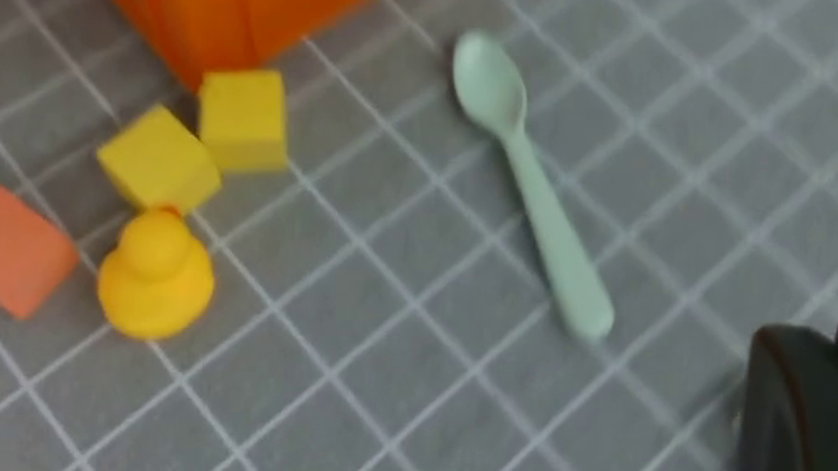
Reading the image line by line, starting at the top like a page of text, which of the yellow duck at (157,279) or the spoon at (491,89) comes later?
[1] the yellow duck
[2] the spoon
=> 1
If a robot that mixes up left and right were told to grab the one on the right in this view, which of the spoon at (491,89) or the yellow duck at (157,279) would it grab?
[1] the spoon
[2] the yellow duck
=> 2
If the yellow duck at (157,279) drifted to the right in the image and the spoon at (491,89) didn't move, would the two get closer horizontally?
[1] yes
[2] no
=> 1
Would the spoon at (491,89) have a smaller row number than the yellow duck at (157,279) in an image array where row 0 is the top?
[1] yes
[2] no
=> 1
